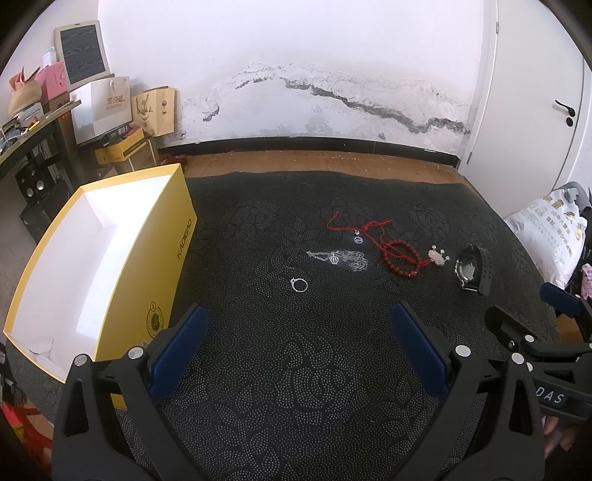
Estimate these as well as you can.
The black dotted cloth located at (296, 370) and the silver lock pendant located at (439, 255): which of them is farther from the lens? That would be the silver lock pendant.
depth check: the black watch located at (473, 268) vs the point at (262, 132), which is farther That's the point at (262, 132).
Report the depth value at the crown pendant located at (333, 259). Roughly is fine. 30 centimetres, roughly.
which one closer to camera, the small round charm located at (358, 240) or the point at (333, 139)? The small round charm located at (358, 240) is closest.
Which is closer to the camera if you compare the point at (319, 95) and the point at (217, 407)? The point at (217, 407) is closer to the camera.
What's the depth of the point at (327, 225) in this frame? Roughly is fine. Approximately 35 centimetres.
Is the point at (174, 195) or the point at (361, 123) the nearer one? Closer: the point at (174, 195)
